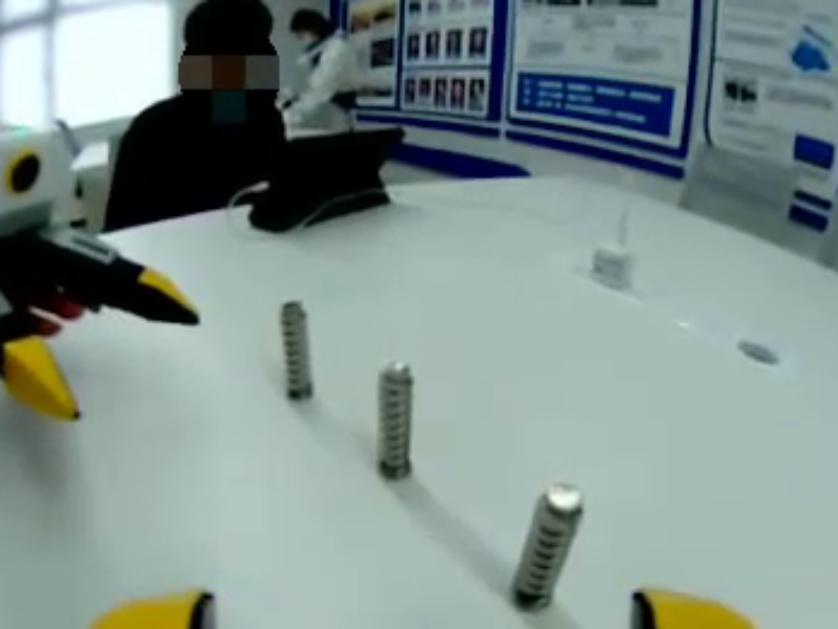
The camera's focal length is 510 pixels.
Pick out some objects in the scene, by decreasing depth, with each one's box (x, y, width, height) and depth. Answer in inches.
- gray chair: [679, 145, 120, 103], 59.5 in
- white power adapter: [590, 243, 43, 49], 18.3 in
- metal spring: [282, 301, 31, 99], 11.1 in
- metal spring: [378, 361, 36, 119], 8.6 in
- metal spring: [513, 484, 70, 123], 5.9 in

